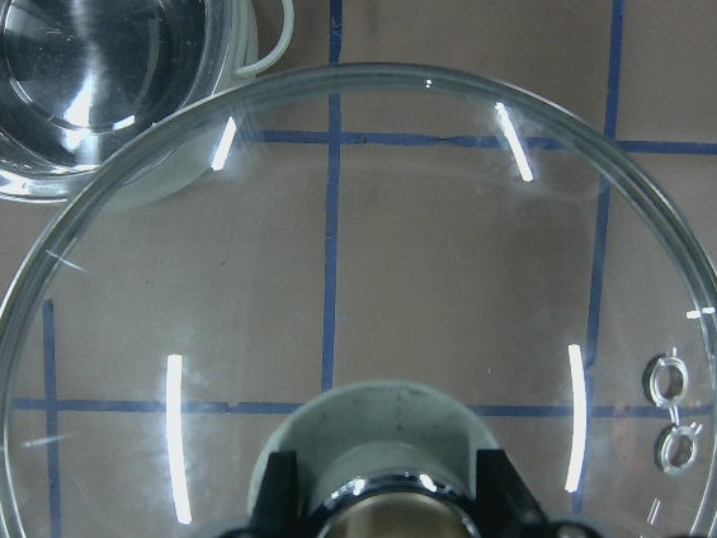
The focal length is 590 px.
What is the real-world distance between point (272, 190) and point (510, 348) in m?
0.252

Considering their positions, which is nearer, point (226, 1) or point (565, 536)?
point (565, 536)

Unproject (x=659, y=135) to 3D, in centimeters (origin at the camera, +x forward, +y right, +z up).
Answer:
(51.6, 25.9, 11.6)

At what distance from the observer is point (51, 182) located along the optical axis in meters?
0.368

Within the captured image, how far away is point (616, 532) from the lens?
0.497 metres

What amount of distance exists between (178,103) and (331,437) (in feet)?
1.176

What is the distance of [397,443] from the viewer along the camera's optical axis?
14.7cm

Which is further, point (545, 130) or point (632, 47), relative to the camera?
point (632, 47)

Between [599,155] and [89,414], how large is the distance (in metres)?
0.455

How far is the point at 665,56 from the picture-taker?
508mm

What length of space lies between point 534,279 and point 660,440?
320mm

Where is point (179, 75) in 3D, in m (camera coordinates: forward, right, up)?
(0.442, -0.135, 0.146)

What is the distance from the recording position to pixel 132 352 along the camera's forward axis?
50.4 cm

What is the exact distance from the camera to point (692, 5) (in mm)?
504

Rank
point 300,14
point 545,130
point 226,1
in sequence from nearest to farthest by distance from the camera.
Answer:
1. point 545,130
2. point 226,1
3. point 300,14

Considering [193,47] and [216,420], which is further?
[216,420]

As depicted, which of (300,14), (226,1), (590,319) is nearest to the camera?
(226,1)

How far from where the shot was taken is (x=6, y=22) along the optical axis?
429 millimetres

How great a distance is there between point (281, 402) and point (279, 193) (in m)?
0.185

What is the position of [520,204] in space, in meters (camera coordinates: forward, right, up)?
(0.508, 0.138, 0.055)

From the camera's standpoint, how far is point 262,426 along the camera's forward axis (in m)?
0.521

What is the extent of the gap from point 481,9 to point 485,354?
0.967ft

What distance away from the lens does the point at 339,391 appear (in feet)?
0.509
